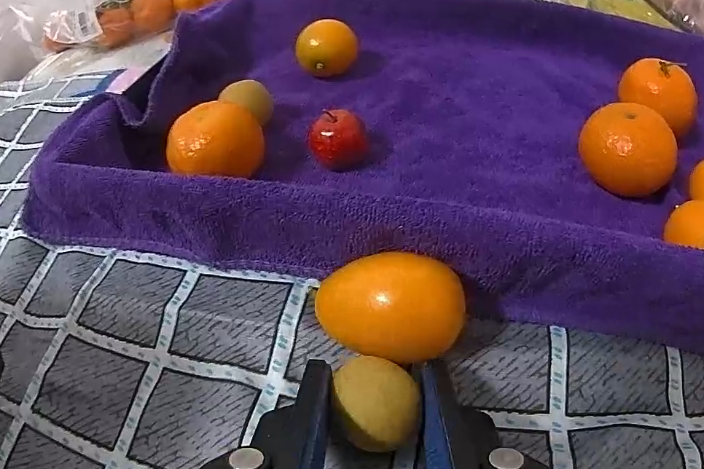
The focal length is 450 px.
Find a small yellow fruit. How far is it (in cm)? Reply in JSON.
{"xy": [377, 410], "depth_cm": 10.3}
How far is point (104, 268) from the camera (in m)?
0.156
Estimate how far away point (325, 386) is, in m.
0.105
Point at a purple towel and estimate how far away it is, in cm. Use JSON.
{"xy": [463, 108], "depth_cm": 20.7}
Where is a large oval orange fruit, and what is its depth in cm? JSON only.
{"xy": [391, 306], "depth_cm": 11.3}
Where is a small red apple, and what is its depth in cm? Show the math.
Position in the image: (337, 138)
Opposite edges: (311, 152), (363, 126)
Span in the image = sqrt((363 - 311)^2 + (152 - 126)^2) = 58 px
Physical span ≈ 2.3 cm
Distance from the camera = focal length * physical span / span in the image = 450 * 2.3 / 58 = 17.8 cm
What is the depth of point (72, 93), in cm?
26.1
